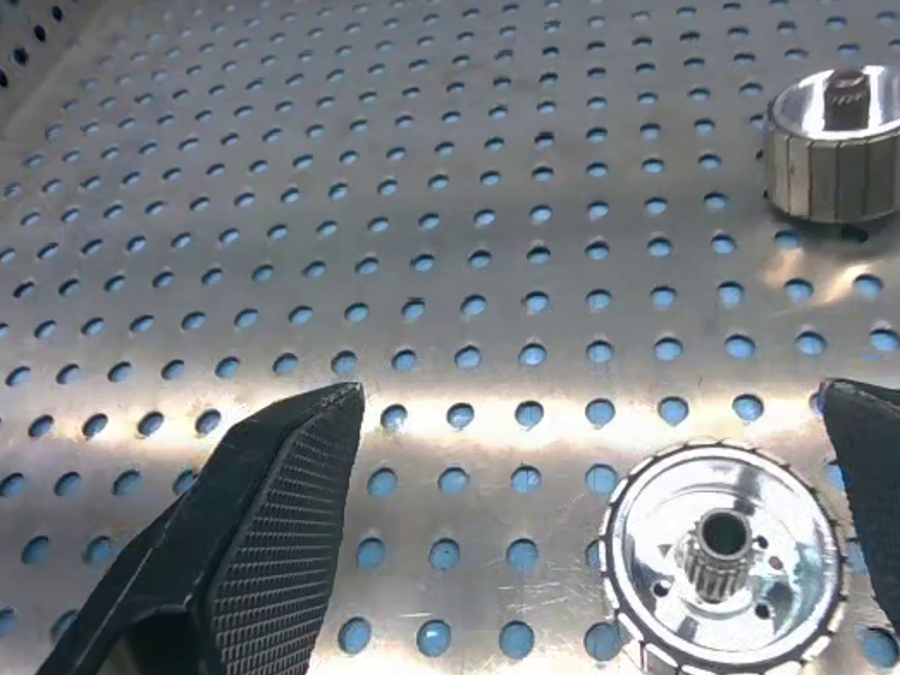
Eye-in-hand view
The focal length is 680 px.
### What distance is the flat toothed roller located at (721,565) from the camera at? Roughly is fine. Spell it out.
four inches

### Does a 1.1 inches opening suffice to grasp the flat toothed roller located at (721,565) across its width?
nope

